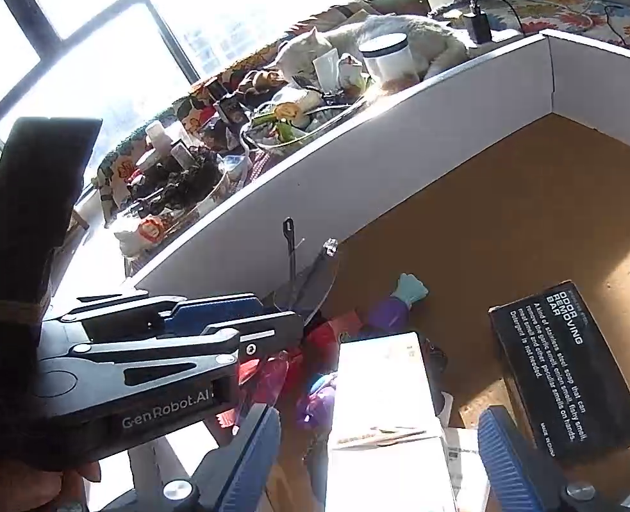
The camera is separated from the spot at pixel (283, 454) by 0.242 m.
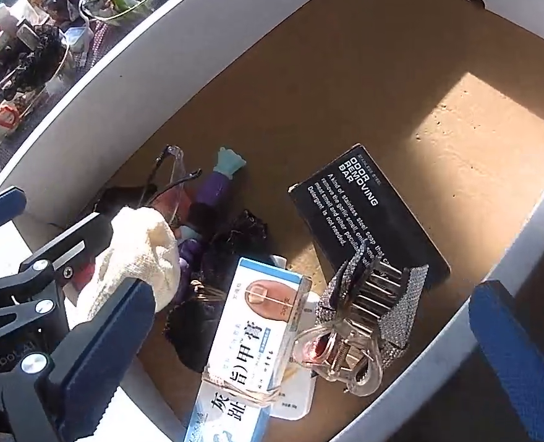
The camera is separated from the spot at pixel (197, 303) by 0.242 m.
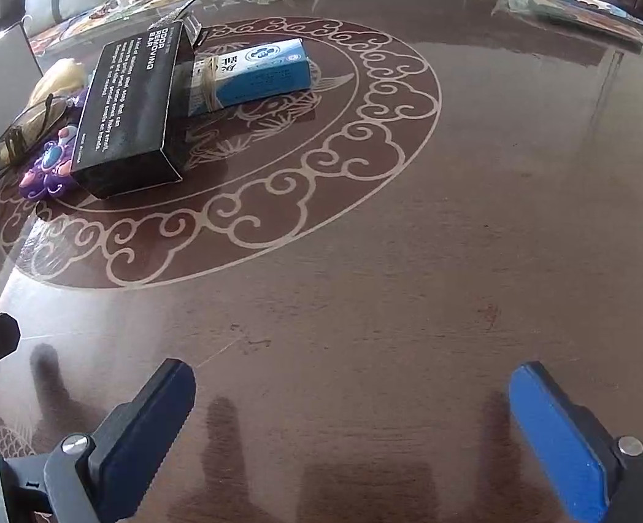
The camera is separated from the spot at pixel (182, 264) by 0.159 m.
